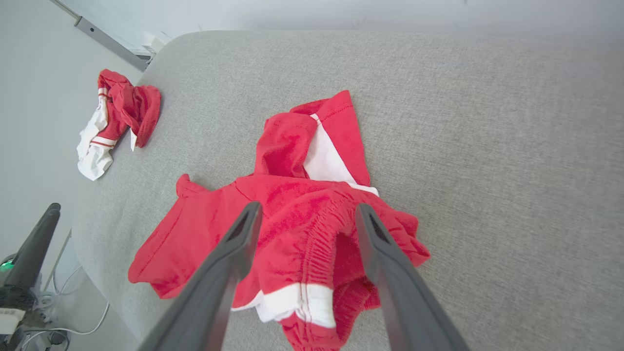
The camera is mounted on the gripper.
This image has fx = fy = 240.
<question>Compare the depth of the point at (73, 90) and the point at (462, 24); which is closer to the camera?</question>
<answer>point at (462, 24)</answer>
<question>Is the point at (306, 306) farther from the camera than the garment at pixel (293, 209)? Return a boolean.</question>
<answer>false</answer>
<question>Camera distance of the point at (297, 189)? Report lengths in millimeters. Roughly is fine. Leave out the unit.</question>
<answer>177</answer>
